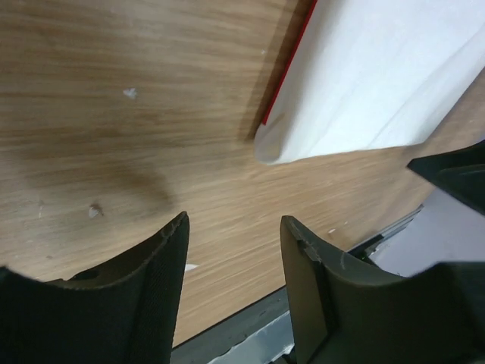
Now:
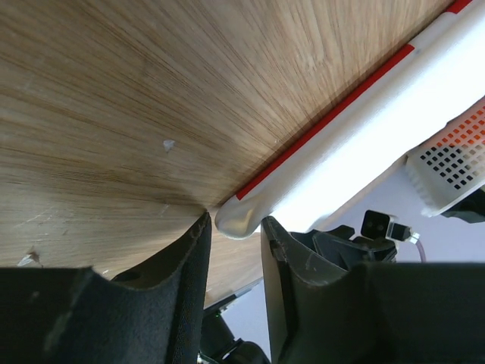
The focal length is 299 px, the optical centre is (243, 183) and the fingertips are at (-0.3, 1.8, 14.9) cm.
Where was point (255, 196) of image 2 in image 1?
[280, 116]
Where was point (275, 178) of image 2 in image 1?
[287, 89]
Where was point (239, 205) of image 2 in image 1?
[268, 131]
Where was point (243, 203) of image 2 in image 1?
[271, 127]
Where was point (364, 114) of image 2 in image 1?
out of view
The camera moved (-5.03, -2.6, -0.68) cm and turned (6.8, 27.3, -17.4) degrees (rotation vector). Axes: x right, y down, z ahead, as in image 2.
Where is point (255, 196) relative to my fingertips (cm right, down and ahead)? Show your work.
Same point in image 1: (280, 116)
Lens distortion: small
Without the rotation = (280, 116) rotated by (-6.8, -27.3, 17.4) degrees = (150, 143)
Shift in x = 150 − 255 = -105 px
Pixels from centre = 150 − 243 = -93 px
Depth = (focal length × move right − pixels from centre × move ahead) ÷ shift = (299 × (-5.03) − (-93) × (-0.68)) ÷ (-105) = (-1503.97 − 63.24) ÷ (-105) = -1567.21 ÷ (-105) = 14.9 cm
Right of the camera = (x − centre x) × depth ÷ focal length = (255 − 243) × 14.9 ÷ 299 = 0.6 cm
Down from the camera = (y − centre y) × depth ÷ focal length = (196 − 183) × 14.9 ÷ 299 = 0.6 cm
From the fingertips = (right, down, depth) − fingertips = (0.6, 0.6, 14.9) − (-0.3, 1.8, 14.9) = (0.9, -1.2, 0.0) cm
Is that point where the fingertips would close? maybe
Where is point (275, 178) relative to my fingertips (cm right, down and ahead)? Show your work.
Same point in image 1: (287, 89)
Lens distortion: small
Without the rotation = (287, 89) rotated by (-6.8, -27.3, 17.4) degrees = (165, 120)
Shift in x = 165 − 275 = -110 px
Pixels from centre = 165 − 243 = -78 px
Depth = (focal length × move right − pixels from centre × move ahead) ÷ shift = (299 × (-5.03) − (-78) × (-0.68)) ÷ (-110) = (-1503.97 − 53.04) ÷ (-110) = -1557.01 ÷ (-110) = 14.2 cm
Right of the camera = (x − centre x) × depth ÷ focal length = (275 − 243) × 14.2 ÷ 299 = 1.5 cm
Down from the camera = (y − centre y) × depth ÷ focal length = (178 − 183) × 14.2 ÷ 299 = -0.2 cm
From the fingertips = (right, down, depth) − fingertips = (1.5, -0.2, 14.2) − (-0.3, 1.8, 14.9) = (1.8, -2.0, -0.7) cm
Is that point where the fingertips would close? no
